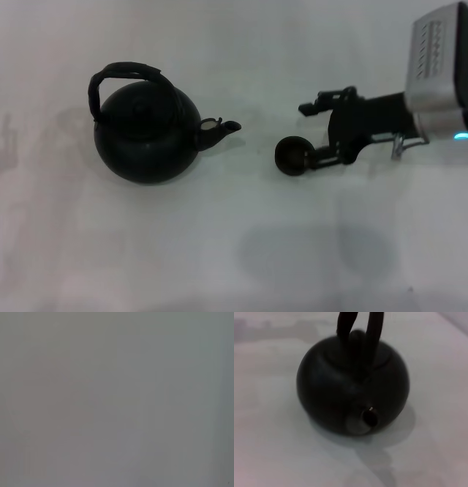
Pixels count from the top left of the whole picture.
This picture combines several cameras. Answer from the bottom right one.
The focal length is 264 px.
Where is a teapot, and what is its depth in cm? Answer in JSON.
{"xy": [351, 388], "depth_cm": 24.4}
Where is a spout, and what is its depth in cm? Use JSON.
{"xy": [368, 418], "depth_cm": 20.5}
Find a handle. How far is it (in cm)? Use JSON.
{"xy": [375, 325], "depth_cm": 22.0}
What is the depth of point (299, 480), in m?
0.26
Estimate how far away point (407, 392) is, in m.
0.28
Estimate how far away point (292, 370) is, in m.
0.39
